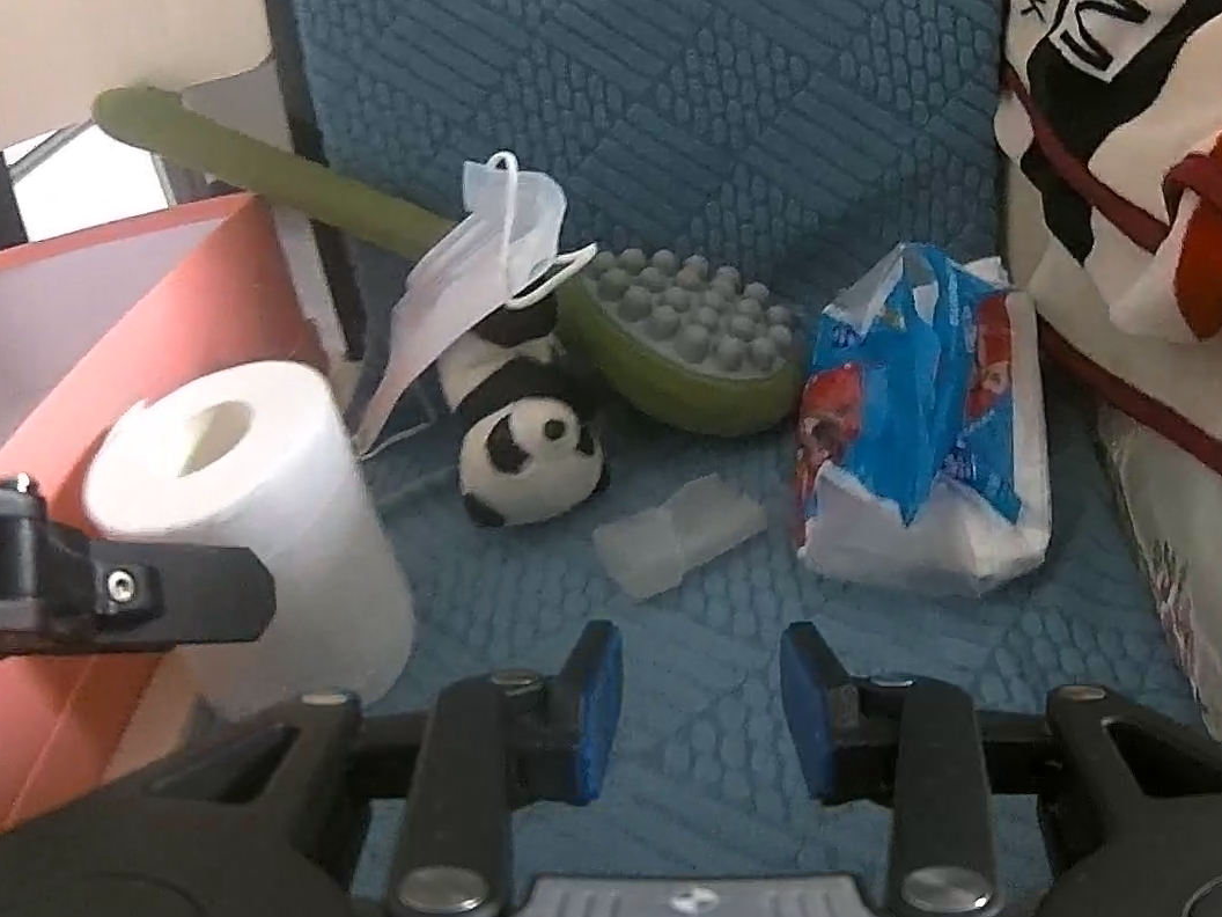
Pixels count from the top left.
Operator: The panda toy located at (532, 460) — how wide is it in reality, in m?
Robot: 0.059m
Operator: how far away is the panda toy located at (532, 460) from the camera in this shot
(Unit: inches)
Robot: 12.9in
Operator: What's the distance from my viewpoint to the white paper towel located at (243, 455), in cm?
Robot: 24.2cm
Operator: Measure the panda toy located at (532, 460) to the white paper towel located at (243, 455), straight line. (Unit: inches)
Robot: 4.6in
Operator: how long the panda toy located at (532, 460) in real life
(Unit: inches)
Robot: 3.4in
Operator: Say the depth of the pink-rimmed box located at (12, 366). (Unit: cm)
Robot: 48.1cm
